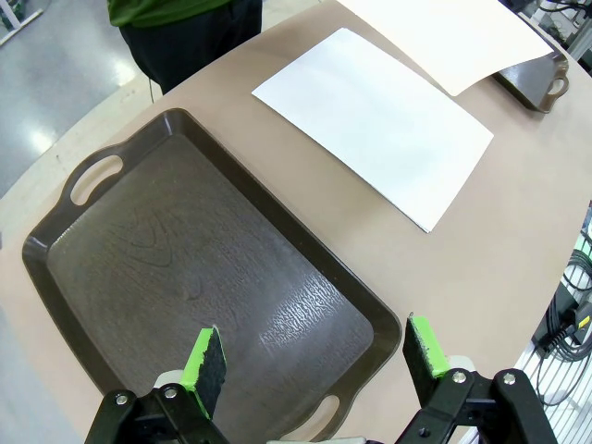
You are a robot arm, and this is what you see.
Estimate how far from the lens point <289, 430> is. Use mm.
About 306mm.
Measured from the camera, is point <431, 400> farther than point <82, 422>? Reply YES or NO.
NO
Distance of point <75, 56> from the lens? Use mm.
That's 1539mm.
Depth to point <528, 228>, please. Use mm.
Close to 397mm.
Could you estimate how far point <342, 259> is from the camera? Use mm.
I'd say 370mm.
